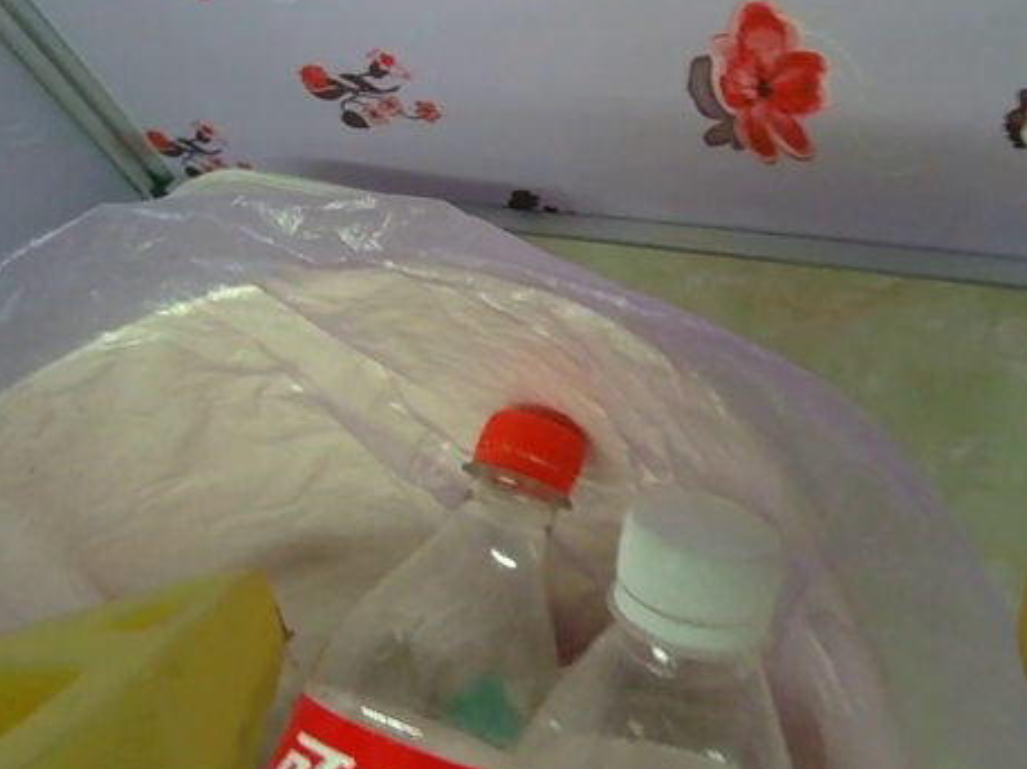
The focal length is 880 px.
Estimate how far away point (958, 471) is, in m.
0.46
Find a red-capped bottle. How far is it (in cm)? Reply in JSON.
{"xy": [424, 693], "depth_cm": 20.1}
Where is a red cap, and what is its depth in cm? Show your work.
Pixel: (532, 442)
Opposite edges: (488, 426), (585, 462)
Span in pixels = sqrt((585 - 488)**2 + (462 - 426)**2) = 103 px
Actual span ~ 2.9 cm
Distance from the camera = focal length * actual span / span in pixels = 880 * 2.9 / 103 = 24.8 cm
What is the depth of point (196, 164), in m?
0.80
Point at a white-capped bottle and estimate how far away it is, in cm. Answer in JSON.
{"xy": [662, 716], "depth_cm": 16.1}
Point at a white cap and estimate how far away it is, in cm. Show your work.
Pixel: (698, 559)
Opposite edges: (678, 652), (717, 499)
Span in pixels = sqrt((717 - 678)**2 + (652 - 499)**2) = 158 px
Actual span ~ 3.0 cm
Distance from the camera = focal length * actual span / span in pixels = 880 * 3.0 / 158 = 16.7 cm
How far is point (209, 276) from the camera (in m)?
0.22
